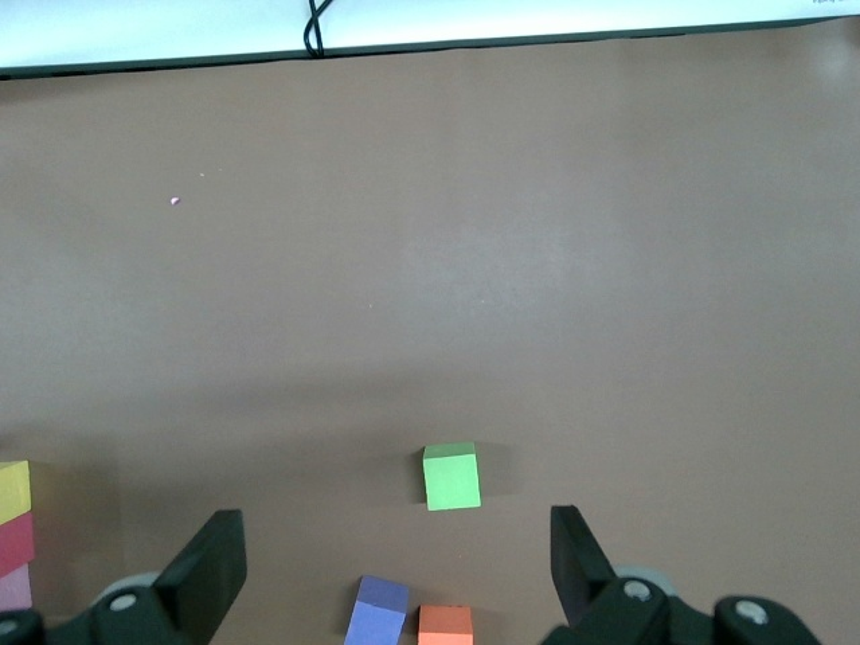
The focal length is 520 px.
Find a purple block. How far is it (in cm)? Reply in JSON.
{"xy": [378, 618], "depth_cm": 58.4}
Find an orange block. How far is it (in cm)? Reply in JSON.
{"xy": [444, 625], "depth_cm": 60.3}
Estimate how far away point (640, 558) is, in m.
0.64
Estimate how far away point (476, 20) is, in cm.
62.8
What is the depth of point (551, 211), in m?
0.64
